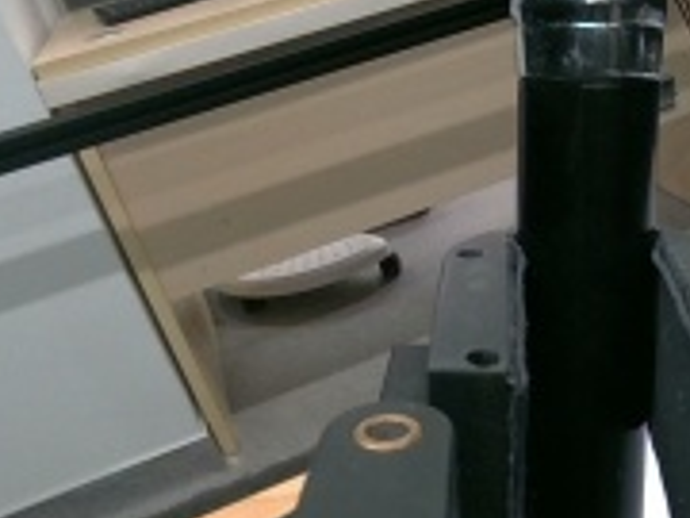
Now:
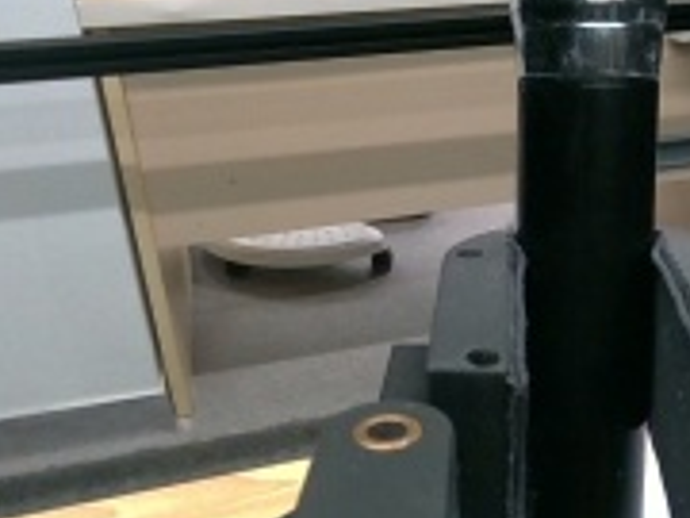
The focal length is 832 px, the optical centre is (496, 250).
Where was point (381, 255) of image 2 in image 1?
[388, 260]
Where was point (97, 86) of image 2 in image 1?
[77, 160]
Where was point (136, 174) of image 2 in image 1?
[132, 236]
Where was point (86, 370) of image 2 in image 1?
[129, 430]
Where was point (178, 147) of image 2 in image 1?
[166, 201]
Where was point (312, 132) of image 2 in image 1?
[290, 158]
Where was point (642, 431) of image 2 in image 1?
on the gripper
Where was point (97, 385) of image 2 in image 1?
[143, 442]
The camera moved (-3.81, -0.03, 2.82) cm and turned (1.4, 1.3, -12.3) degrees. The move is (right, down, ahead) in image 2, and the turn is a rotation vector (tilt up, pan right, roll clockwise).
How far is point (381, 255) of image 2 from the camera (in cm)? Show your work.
In image 1: (388, 260)
Lens distortion: small
Without the rotation = (388, 260) rotated by (-1.4, -1.3, 12.3) degrees = (367, 255)
Disparity in x = 367 − 381 = -14 px
Pixels from centre = 367 − 496 = -129 px
Depth = (focal length × move right − pixels from centre × move ahead) / disparity = (832 × (-3.81) − (-129) × 2.82) / (-14) = (-3169.92 − (-363.78)) / (-14) = -2806.14 / (-14) = 200.4 cm
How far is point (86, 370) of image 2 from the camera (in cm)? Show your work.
In image 1: (129, 430)
Lens distortion: small
Without the rotation = (129, 430) rotated by (-1.4, -1.3, 12.3) degrees = (72, 367)
Disparity in x = 72 − 86 = -14 px
Pixels from centre = 72 − 496 = -424 px
Depth = (focal length × move right − pixels from centre × move ahead) / disparity = (832 × (-3.81) − (-424) × 2.82) / (-14) = (-3169.92 − (-1195.68)) / (-14) = -1974.24 / (-14) = 141.0 cm
